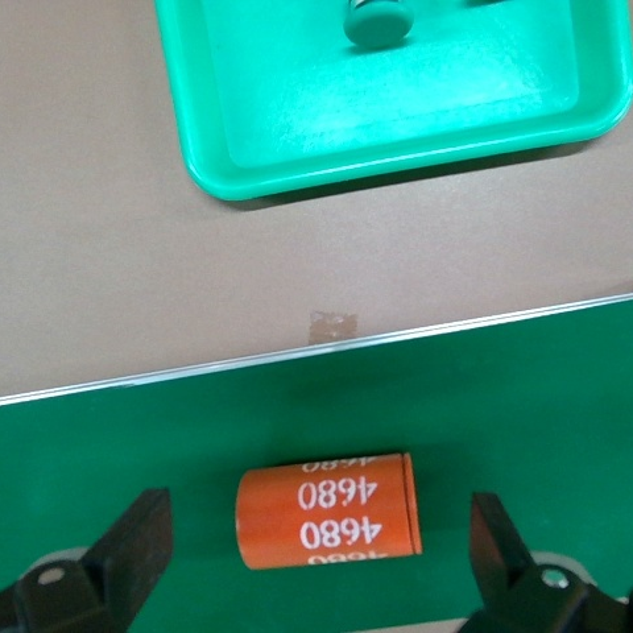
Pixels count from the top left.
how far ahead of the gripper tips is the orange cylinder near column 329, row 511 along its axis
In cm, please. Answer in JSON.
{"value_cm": 5.4}
